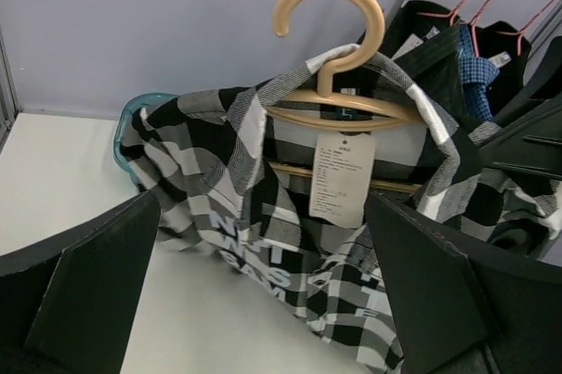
Say whether the black-and-white bold-check shirt seen at <202, 148> is left of the gripper. Write 1 for yes and 0 for no. Answer: 1
From the tips of the fingers, how far forward along the approach axis is the black-and-white bold-check shirt seen at <202, 148>? Round it. Answer: Approximately 13 cm.
